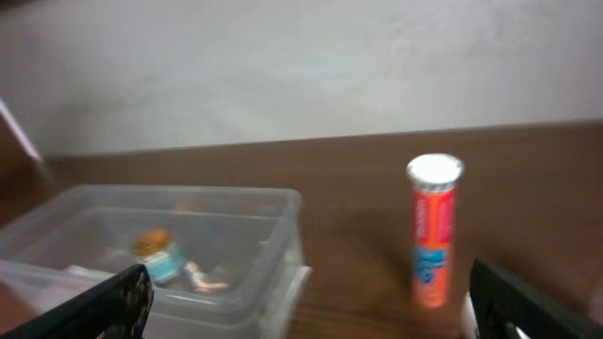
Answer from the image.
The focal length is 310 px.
I need to move sideways to line up with the orange tube @ (433, 231), and the move is 99 mm to the right.
The approach-axis offset between the TCP and the container @ (278, 254) is 116 mm.
From the hand's current position, the container @ (278, 254) is to the left.
The orange tube @ (433, 231) lies ahead of the gripper tips, along the gripper axis, by 114 mm.
